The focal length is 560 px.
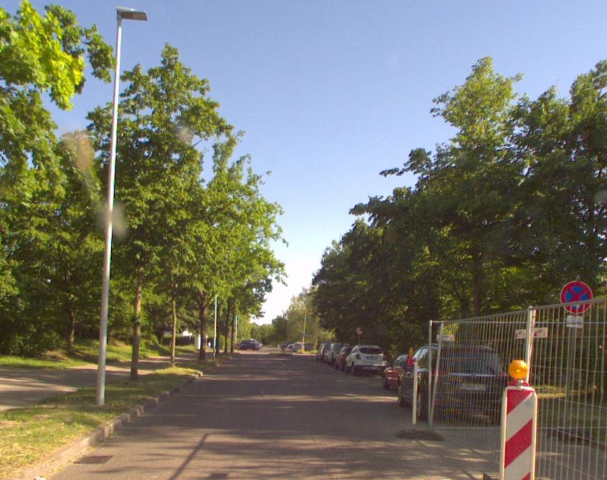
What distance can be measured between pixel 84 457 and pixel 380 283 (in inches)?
947

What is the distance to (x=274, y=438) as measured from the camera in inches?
346

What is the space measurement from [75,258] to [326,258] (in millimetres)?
29828

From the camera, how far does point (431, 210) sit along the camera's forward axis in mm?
19265

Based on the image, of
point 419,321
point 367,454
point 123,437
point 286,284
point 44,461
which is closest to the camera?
point 44,461

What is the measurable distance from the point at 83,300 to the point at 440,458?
26.2 meters

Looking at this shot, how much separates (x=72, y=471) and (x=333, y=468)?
3217 millimetres

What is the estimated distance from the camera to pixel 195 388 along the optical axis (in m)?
18.9

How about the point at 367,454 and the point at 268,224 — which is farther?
the point at 268,224

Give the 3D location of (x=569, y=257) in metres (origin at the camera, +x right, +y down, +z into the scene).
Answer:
(7.99, 0.62, 17.69)

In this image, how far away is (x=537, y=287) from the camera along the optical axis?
2632cm

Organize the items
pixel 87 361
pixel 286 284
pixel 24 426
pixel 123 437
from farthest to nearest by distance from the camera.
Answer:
pixel 286 284 → pixel 87 361 → pixel 123 437 → pixel 24 426

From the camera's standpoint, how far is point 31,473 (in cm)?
586

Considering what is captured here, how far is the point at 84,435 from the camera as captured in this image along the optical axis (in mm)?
8011

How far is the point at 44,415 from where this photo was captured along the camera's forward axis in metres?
9.52

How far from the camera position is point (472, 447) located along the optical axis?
295 inches

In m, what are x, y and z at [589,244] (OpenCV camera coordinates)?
(9.53, 0.29, 19.77)

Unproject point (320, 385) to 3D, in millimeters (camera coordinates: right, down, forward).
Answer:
(599, 5395, 20674)

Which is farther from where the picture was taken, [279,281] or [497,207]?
[279,281]

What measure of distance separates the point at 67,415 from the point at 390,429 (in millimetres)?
5898

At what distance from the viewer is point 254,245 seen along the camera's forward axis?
39699mm

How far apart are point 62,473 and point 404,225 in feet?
55.6

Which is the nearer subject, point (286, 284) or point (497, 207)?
point (497, 207)
